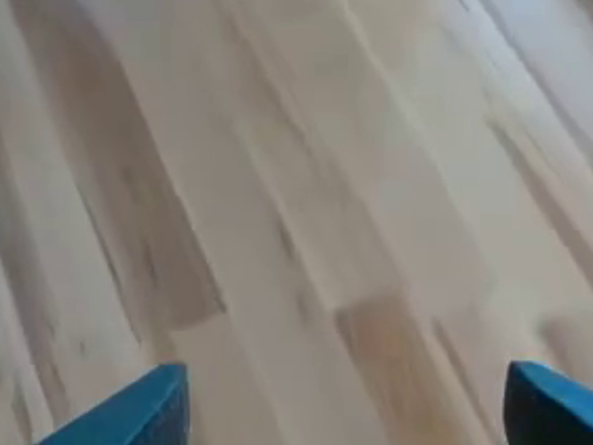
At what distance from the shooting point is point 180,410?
95mm

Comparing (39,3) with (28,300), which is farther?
(39,3)

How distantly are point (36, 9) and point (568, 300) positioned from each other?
32.3 cm

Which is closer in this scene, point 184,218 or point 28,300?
point 28,300

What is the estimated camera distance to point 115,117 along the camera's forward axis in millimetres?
354

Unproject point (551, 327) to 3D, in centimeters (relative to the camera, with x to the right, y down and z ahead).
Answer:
(12.7, 5.3, 33.7)

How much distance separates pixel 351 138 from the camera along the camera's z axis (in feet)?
1.213

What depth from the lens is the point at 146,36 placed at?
381 mm

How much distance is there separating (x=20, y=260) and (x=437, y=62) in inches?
9.98

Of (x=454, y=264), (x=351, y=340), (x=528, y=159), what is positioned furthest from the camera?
(x=528, y=159)

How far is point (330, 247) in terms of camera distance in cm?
33.7

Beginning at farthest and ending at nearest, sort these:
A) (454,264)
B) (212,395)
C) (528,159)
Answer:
(528,159) → (454,264) → (212,395)

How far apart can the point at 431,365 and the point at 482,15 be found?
22.7cm

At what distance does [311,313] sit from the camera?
32.1 cm

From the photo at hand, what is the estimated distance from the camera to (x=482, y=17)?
42.5 cm

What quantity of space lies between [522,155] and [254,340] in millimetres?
186

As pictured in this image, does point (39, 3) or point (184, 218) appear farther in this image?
point (39, 3)

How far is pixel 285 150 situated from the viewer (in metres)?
0.359

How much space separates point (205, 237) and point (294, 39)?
5.33 inches

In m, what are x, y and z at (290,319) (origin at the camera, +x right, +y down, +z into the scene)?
(-0.003, 0.046, 0.317)

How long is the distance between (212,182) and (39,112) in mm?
95

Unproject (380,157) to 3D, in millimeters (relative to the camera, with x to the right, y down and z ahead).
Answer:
(45, -34, 367)

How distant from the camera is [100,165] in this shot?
0.339 m
